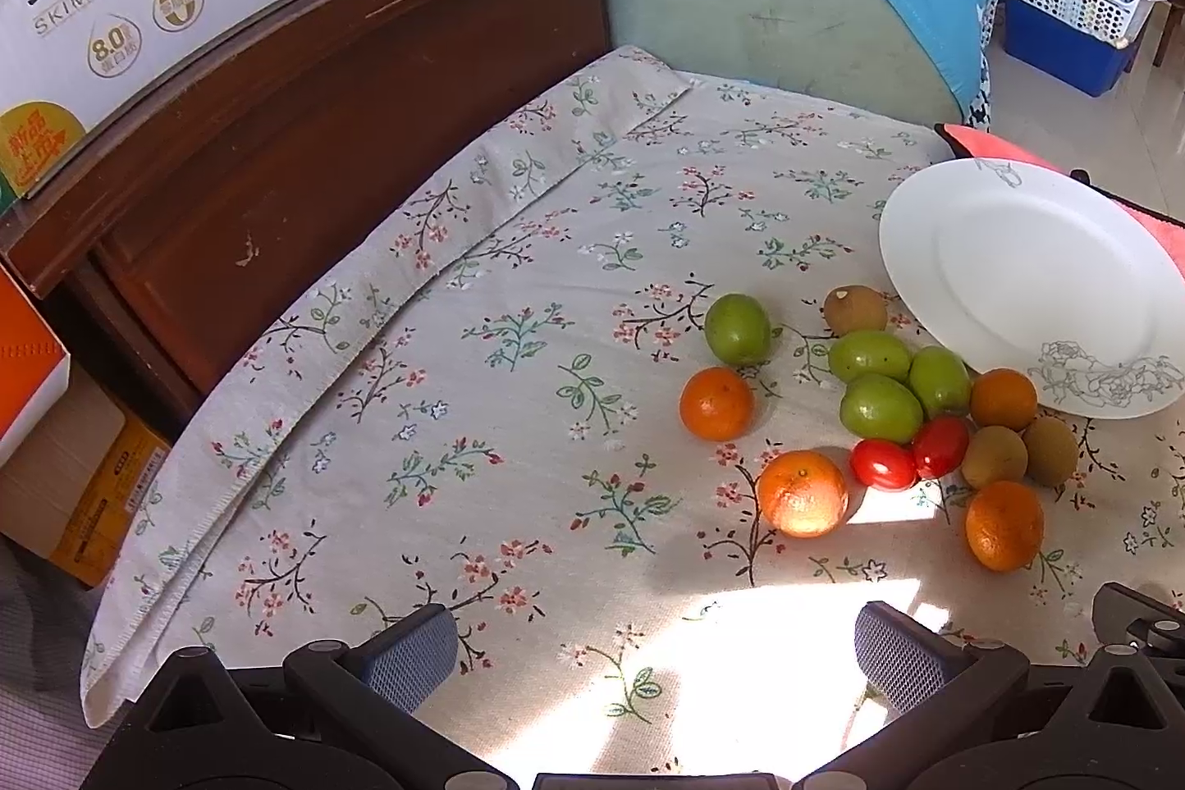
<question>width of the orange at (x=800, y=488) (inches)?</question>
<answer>1.3</answer>
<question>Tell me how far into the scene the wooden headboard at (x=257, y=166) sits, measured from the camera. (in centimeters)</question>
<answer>23.0</answer>
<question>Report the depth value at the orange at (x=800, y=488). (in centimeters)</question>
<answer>21.5</answer>
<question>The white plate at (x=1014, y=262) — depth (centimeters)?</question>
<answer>30.0</answer>
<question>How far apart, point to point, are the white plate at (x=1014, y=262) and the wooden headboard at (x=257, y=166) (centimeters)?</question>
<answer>41.3</answer>
